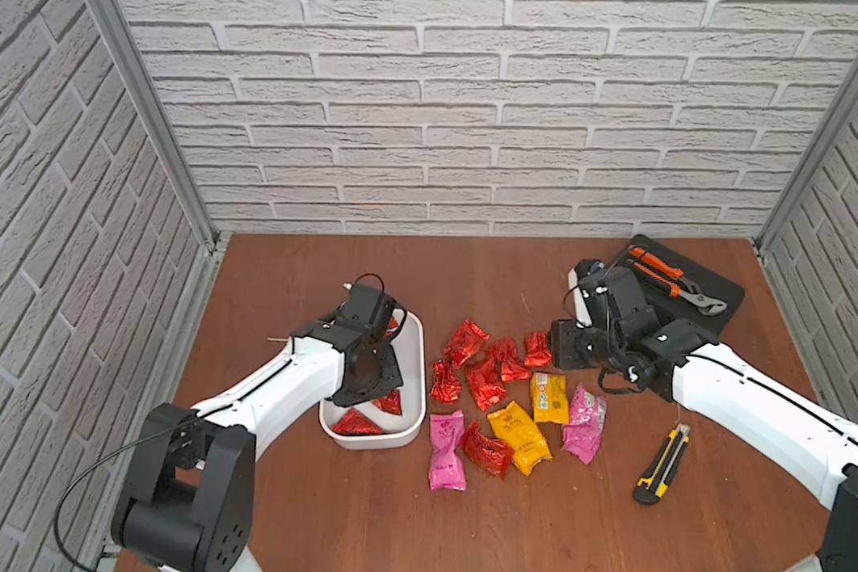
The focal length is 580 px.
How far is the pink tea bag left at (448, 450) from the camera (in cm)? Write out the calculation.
Endpoints: (448, 412), (448, 489)
Physical size ~ 11.5 cm
Size in pixels = 489 - 412 = 77 px
Depth = focal length * physical size / size in pixels = 580 * 11.5 / 77 = 86.6 cm
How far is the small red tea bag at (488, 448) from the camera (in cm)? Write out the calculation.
Endpoints: (466, 427), (509, 470)
Physical size ~ 9.2 cm
Size in pixels = sqrt((509 - 466)**2 + (470 - 427)**2) = 61 px
Depth = focal length * physical size / size in pixels = 580 * 9.2 / 61 = 87.5 cm
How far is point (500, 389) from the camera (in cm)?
97.6
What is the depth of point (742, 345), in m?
1.07
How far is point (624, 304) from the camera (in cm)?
66.3
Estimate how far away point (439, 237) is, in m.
1.26
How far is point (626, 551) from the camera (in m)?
0.85
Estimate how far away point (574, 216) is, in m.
1.23
